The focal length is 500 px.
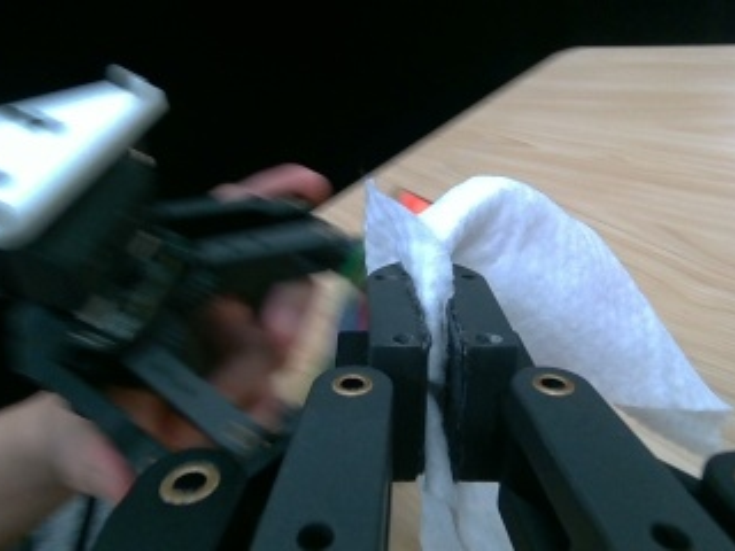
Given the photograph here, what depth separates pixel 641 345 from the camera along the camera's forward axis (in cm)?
15.3

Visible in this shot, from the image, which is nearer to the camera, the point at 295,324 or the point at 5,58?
the point at 295,324

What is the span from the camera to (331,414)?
6.3 cm

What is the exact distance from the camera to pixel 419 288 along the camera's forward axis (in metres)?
0.098

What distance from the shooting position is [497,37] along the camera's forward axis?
1.215m

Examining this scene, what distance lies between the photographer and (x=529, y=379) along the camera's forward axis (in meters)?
0.070

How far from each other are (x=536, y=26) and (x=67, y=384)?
143.3 cm

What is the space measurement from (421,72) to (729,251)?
0.950m

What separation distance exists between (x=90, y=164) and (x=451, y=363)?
4.06 inches

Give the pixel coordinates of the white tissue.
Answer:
[538, 281]

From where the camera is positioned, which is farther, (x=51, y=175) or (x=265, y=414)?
(x=265, y=414)

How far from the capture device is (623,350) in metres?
0.153

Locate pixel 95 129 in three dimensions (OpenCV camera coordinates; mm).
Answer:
(-69, -37, 128)

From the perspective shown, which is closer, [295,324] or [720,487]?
[720,487]

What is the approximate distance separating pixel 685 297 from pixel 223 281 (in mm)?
224

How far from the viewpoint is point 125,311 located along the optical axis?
0.151 meters

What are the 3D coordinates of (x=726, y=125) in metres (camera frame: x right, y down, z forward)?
(0.255, -0.107, 0.344)

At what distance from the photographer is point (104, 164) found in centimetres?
13.2
